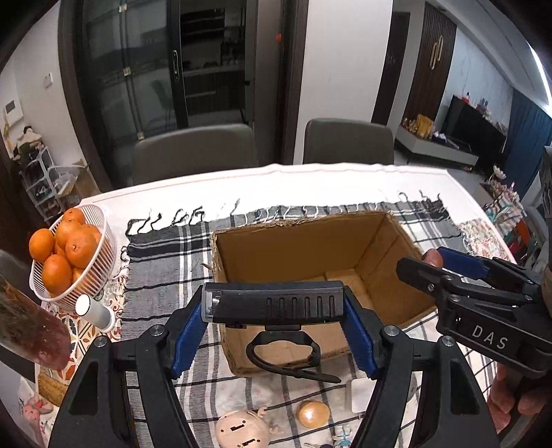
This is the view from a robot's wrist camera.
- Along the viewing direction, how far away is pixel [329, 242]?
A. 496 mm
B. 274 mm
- B
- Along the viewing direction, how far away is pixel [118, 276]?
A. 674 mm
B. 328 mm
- B
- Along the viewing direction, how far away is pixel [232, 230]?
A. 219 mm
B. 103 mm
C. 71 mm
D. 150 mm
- A
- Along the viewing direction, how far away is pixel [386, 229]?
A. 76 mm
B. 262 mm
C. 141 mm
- B
